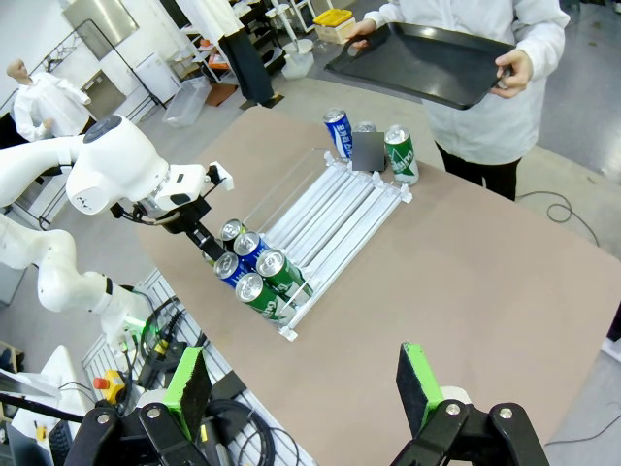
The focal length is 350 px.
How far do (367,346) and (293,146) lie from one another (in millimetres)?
660

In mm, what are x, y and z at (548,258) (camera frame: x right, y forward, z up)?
(411, 500, -25)

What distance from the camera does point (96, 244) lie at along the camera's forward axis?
2.855 m

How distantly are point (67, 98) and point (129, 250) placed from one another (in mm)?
1400

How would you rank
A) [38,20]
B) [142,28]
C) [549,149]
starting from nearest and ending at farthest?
1. [549,149]
2. [38,20]
3. [142,28]

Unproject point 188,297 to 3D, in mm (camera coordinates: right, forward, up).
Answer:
(-321, 934, -147)

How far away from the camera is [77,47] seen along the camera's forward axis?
294.1cm

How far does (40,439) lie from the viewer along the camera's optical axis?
81.3 cm

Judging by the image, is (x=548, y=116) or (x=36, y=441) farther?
(x=548, y=116)

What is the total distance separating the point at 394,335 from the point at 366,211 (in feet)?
0.940

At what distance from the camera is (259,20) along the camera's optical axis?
9.432 feet

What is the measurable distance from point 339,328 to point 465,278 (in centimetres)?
25.4

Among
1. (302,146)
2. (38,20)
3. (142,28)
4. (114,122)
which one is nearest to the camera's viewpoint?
(114,122)

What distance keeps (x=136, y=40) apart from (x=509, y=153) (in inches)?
163.88

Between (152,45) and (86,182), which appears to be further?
(152,45)

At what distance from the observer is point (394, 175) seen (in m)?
0.735

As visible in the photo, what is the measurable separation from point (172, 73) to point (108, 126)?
3.829 meters

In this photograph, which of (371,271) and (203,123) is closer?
(371,271)

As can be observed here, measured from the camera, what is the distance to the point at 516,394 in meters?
0.433

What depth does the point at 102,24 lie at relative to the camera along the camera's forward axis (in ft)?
9.768

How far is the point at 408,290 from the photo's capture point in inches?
24.49

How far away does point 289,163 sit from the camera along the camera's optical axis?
1.009 m

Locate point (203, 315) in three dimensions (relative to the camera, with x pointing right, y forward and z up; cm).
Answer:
(-26.4, 88.1, -18.4)
